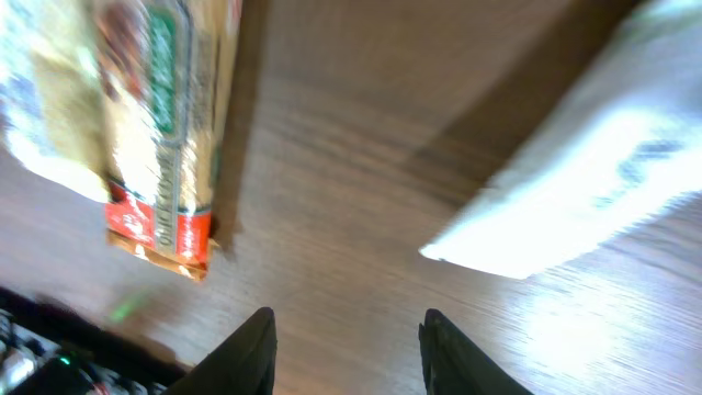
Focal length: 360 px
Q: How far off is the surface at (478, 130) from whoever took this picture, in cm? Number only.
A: 18.6
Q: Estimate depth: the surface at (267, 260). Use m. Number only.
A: 0.277
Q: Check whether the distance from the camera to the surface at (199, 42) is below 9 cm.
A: Nope
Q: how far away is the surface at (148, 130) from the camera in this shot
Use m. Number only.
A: 0.206
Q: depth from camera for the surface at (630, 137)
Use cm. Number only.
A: 12.7
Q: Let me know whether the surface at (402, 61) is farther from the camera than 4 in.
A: Yep
